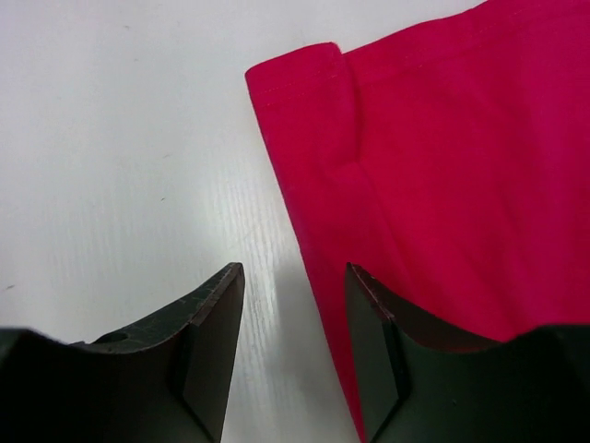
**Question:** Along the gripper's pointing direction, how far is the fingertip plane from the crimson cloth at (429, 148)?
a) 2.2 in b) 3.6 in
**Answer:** a

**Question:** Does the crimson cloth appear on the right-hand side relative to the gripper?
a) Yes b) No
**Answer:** a

